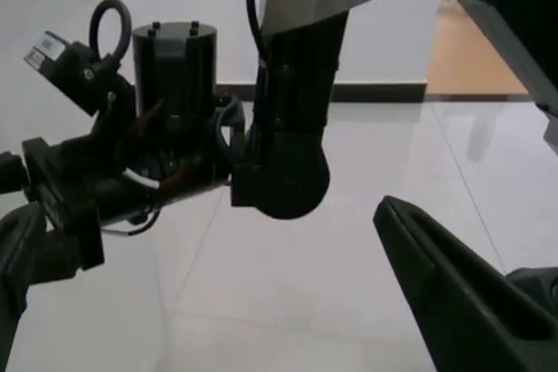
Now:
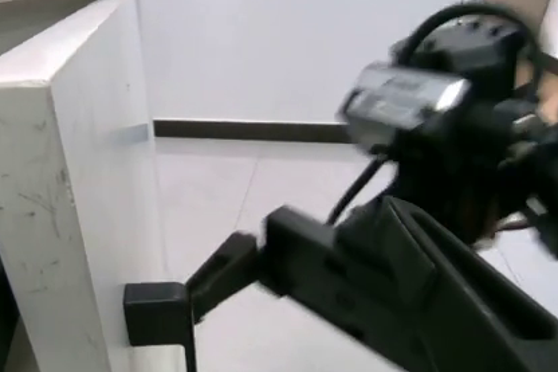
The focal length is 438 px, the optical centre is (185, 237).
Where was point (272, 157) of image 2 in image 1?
hidden
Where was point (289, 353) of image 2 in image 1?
[269, 286]
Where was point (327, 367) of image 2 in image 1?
[302, 296]
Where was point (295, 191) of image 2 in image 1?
hidden
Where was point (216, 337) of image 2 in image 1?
[205, 273]
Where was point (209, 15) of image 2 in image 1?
out of view
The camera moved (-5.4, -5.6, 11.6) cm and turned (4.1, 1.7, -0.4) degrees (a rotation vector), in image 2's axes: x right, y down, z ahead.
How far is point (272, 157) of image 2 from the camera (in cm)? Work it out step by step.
Same point in image 1: hidden, so can't triangulate
Depth ≈ 157.5 cm
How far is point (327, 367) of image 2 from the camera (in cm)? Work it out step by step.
Same point in image 1: (302, 296)
Lens distortion: small
Corrected for the turn = (302, 296) rotated by (-4.1, -1.7, 0.4) degrees = (289, 328)
Shift in y = 328 − 367 = -39 px
Pixels from centre = 328 − 237 = 91 px
Depth = (focal length × move down − pixels from centre × move ahead) / shift = (438 × (-5.6) − 91 × 11.6) / (-39) = (-2452.8 − 1055.6) / (-39) = -3508.4 / (-39) = 90.0 cm
